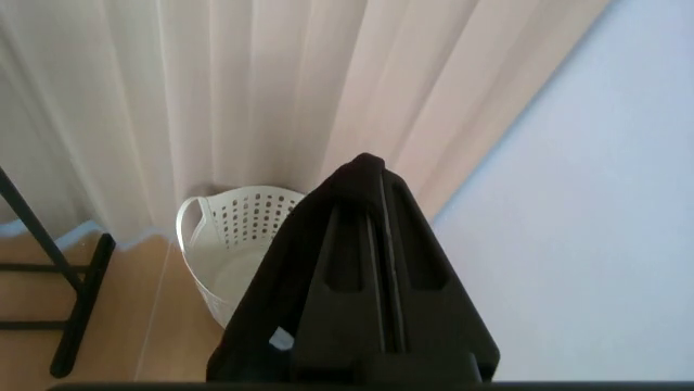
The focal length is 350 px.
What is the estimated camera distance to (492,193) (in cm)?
89.0

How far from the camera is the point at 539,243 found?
2.409ft

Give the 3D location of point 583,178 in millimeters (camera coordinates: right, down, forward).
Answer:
(438, -30, 651)

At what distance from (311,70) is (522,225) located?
565 millimetres

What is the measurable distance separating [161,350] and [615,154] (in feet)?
3.784

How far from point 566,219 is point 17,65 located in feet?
3.421

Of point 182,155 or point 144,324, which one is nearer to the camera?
point 182,155

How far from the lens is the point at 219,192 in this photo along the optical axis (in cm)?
102.4

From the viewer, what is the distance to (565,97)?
2.309ft

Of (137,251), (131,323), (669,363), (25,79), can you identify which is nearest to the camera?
(669,363)

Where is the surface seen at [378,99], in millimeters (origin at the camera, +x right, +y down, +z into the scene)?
(70, -205, 762)

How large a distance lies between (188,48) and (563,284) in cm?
83.1

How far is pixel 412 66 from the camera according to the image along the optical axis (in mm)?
703

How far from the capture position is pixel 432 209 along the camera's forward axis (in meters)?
1.098

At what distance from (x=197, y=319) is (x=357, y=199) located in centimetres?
110.1

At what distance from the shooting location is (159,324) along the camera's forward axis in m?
1.008

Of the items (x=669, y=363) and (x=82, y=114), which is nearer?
(x=669, y=363)

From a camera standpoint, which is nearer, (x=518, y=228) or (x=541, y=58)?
(x=541, y=58)

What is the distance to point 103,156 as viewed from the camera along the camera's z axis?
849mm

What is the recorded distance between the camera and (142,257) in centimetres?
111.6

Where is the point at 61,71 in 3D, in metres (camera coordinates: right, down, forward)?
(-0.536, -0.231, 0.654)

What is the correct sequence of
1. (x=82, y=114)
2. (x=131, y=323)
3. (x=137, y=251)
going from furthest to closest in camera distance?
(x=137, y=251) > (x=131, y=323) > (x=82, y=114)

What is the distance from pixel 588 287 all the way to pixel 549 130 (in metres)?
0.320
